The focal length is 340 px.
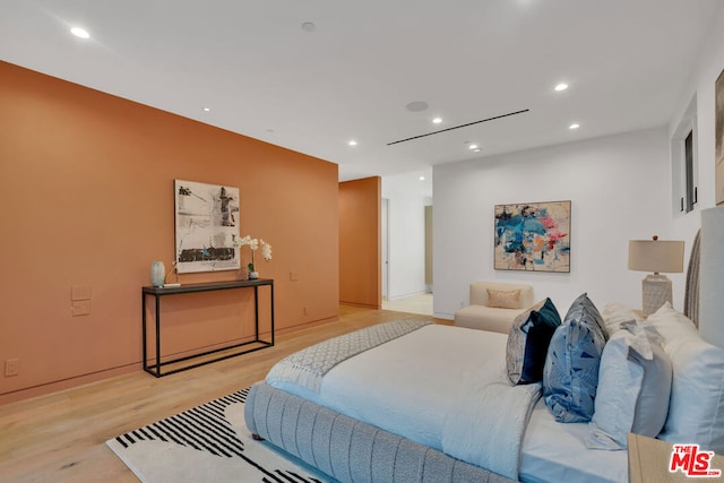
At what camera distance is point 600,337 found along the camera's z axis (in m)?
1.53

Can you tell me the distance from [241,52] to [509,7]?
1.89m

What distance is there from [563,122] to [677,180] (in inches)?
57.6

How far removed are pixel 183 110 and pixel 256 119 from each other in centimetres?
75

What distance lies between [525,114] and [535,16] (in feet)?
5.71

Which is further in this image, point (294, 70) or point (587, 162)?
point (587, 162)

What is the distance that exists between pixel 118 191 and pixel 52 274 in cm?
93

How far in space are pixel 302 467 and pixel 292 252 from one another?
3447 millimetres

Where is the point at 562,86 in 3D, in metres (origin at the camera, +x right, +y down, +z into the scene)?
(1.84, -1.42, 3.10)

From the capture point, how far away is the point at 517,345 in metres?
1.75

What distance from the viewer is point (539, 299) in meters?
5.00

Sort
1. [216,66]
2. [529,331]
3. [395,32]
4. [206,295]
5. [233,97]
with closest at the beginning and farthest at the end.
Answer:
[529,331]
[395,32]
[216,66]
[233,97]
[206,295]

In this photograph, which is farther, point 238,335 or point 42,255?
point 238,335

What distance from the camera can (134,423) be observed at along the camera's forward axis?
96.0 inches

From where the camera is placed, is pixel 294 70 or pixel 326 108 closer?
pixel 294 70

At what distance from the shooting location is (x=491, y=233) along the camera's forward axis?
5.38 m

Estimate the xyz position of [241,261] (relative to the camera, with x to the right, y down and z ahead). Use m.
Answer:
(-1.58, 0.27, 4.42)

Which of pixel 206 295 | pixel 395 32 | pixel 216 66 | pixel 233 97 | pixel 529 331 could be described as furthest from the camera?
pixel 206 295

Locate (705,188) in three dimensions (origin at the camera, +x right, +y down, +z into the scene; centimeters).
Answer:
(250, -39, 246)

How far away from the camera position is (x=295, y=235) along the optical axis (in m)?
5.20

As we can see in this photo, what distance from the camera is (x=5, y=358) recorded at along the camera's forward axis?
274 centimetres

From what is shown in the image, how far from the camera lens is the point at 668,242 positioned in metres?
2.68

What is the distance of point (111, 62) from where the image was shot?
2717mm
